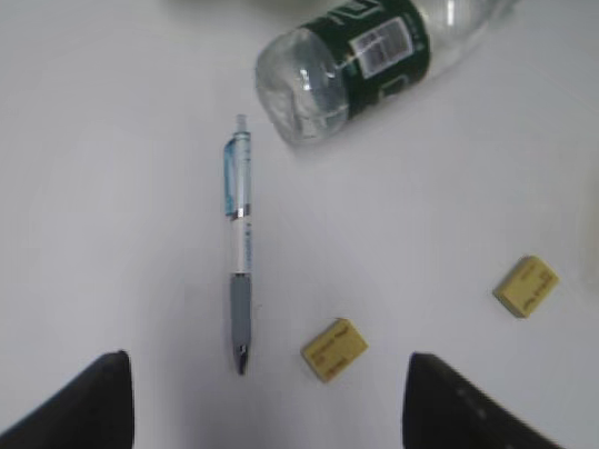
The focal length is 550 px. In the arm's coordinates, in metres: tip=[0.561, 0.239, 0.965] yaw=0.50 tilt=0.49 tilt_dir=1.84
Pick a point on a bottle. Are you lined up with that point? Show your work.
Bottle: pixel (348, 60)
Where the gripper would land: (219, 335)
Gap right in the picture ≈ 0.060 m
Gap up in the picture ≈ 0.141 m
Picture right, in the arm's axes = (cos(yaw), sin(yaw)) = (cos(0.50), sin(0.50)) = (0.878, 0.479)
Picture up, in the arm's axes = (-sin(yaw), cos(yaw)) = (-0.479, 0.878)
Move = gap right × picture right + gap up × picture up = 0.060 × (0.878, 0.479) + 0.141 × (-0.479, 0.878) = (-0.015, 0.153) m
New position = tip + move = (0.561, 0.239) + (-0.015, 0.153) = (0.546, 0.392) m
Distance to move = √((-0.015)² + 0.153²) = 0.154 m
Lined up (within 0.02 m)? 0.154 ≥ 0.02, so no
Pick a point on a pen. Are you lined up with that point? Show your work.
Pen: pixel (237, 153)
Where the gripper would land: (219, 335)
Gap right in the picture ≈ 0.008 m
Gap up in the picture ≈ 0.104 m
Picture right, in the arm's axes = (cos(yaw), sin(yaw)) = (cos(0.50), sin(0.50)) = (0.878, 0.479)
Picture up, in the arm's axes = (-sin(yaw), cos(yaw)) = (-0.479, 0.878)
Move = gap right × picture right + gap up × picture up = 0.008 × (0.878, 0.479) + 0.104 × (-0.479, 0.878) = (-0.043, 0.095) m
New position = tip + move = (0.561, 0.239) + (-0.043, 0.095) = (0.518, 0.334) m
Distance to move = √((-0.043)² + 0.095²) = 0.104 m
Lined up (within 0.02 m)? 0.104 ≥ 0.02, so no
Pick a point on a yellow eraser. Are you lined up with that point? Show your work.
Yellow eraser: pixel (340, 343)
Where the gripper would land: (219, 335)
Gap right in the picture ≈ 0.067 m
Gap up in the picture ≈ -0.004 m
Picture right, in the arm's axes = (cos(yaw), sin(yaw)) = (cos(0.50), sin(0.50)) = (0.878, 0.479)
Picture up, in the arm's axes = (-sin(yaw), cos(yaw)) = (-0.479, 0.878)
Move = gap right × picture right + gap up × picture up = 0.067 × (0.878, 0.479) + (-0.004) × (-0.479, 0.878) = (0.061, 0.029) m
New position = tip + move = (0.561, 0.239) + (0.061, 0.029) = (0.622, 0.268) m
Distance to move = √(0.061² + 0.029²) = 0.068 m
Lined up (within 0.02 m)? 0.068 ≥ 0.02, so no
